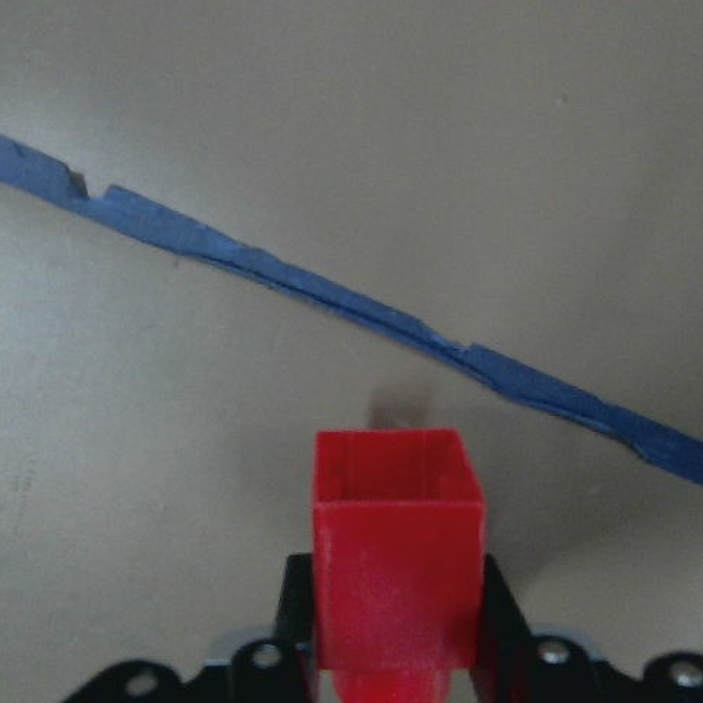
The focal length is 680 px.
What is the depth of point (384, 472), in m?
0.150
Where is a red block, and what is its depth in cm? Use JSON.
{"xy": [410, 538], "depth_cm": 12.6}
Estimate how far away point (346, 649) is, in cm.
13.1
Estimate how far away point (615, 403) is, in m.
0.157
